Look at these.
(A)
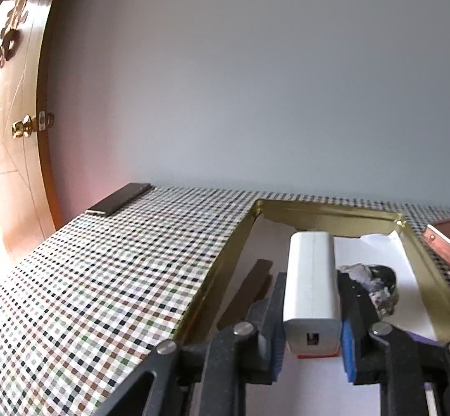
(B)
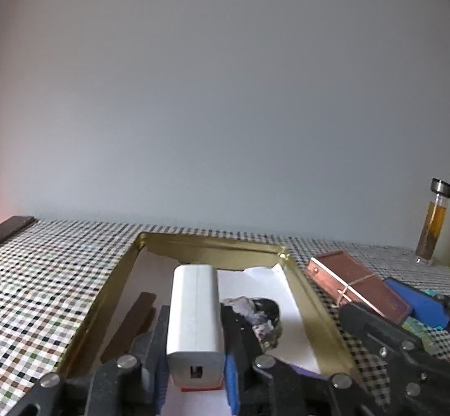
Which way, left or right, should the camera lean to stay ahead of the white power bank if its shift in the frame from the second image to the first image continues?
right

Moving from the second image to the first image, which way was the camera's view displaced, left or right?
left

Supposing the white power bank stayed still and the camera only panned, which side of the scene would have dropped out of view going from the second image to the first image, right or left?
right

